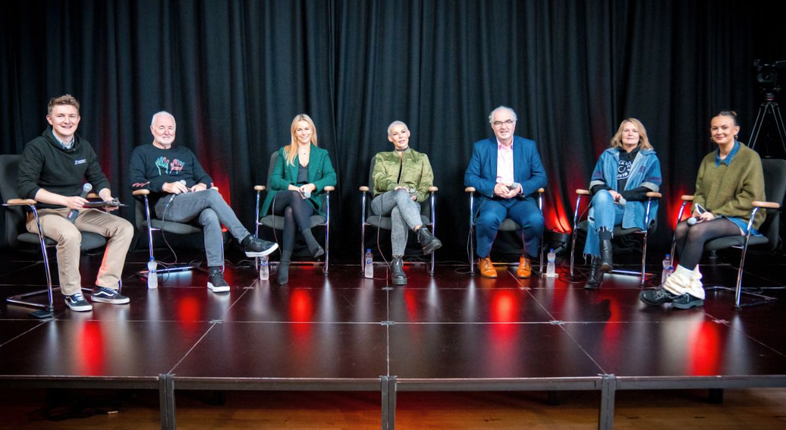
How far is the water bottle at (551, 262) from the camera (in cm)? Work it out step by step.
Opposite edges: (553, 251), (550, 277)
Actual span ≈ 19.3 cm
Span in the image = √((553 − 550)² + (277 − 251)²) = 26 px
Focal length ≈ 620 px
Distance = focal length × actual span ÷ span in the image = 620 × 19.3 ÷ 26 = 460.2 cm
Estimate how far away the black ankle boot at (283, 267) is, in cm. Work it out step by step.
Opposite edges: (285, 251), (281, 285)
Actual span ≈ 23.7 cm
Span in the image = √((285 − 281)² + (285 − 251)²) = 34 px
Distance = focal length × actual span ÷ span in the image = 620 × 23.7 ÷ 34 = 432.2 cm
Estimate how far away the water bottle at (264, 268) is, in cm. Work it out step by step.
Opposite edges: (264, 256), (264, 280)
Actual span ≈ 17.3 cm
Span in the image = 280 − 256 = 24 px
Distance = focal length × actual span ÷ span in the image = 620 × 17.3 ÷ 24 = 446.9 cm
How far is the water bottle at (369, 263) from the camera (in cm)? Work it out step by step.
Opposite edges: (368, 248), (368, 278)
Actual span ≈ 21.6 cm
Span in the image = 278 − 248 = 30 px
Distance = focal length × actual span ÷ span in the image = 620 × 21.6 ÷ 30 = 446.4 cm
